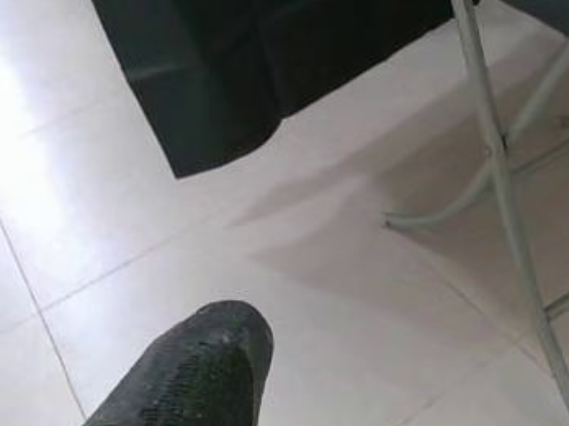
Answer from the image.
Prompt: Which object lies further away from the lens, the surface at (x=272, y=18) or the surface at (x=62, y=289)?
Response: surface at (x=62, y=289)

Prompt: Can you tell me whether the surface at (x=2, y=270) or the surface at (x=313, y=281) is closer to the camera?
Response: surface at (x=313, y=281)

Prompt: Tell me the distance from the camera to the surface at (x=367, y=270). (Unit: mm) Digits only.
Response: 1007

